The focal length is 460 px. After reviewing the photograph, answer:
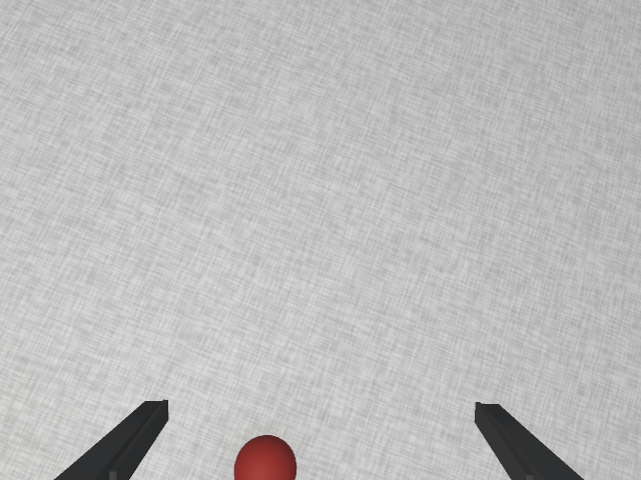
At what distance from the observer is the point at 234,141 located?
0.354 m

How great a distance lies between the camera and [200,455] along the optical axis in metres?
0.311

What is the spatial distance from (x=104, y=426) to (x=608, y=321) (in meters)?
0.372

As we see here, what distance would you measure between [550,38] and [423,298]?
0.252 meters

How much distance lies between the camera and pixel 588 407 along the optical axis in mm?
338

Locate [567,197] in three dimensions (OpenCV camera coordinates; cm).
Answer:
(19.7, -3.4, 36.8)

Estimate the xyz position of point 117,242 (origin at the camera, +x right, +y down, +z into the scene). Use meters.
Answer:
(-0.146, 0.002, 0.333)

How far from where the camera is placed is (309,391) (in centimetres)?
32.4

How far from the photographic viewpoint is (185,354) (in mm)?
322

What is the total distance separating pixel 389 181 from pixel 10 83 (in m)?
0.296

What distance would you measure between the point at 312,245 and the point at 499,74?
0.213 metres

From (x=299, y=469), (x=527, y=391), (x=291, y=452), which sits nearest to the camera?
(x=291, y=452)

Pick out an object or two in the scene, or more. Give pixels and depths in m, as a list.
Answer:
- ball (265, 460): 0.279 m

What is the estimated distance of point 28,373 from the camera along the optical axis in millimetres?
312

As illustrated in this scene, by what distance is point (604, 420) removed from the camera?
33.7 cm

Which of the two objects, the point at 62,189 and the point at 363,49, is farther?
the point at 363,49

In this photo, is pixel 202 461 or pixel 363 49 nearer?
pixel 202 461

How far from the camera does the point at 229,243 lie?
1.113ft
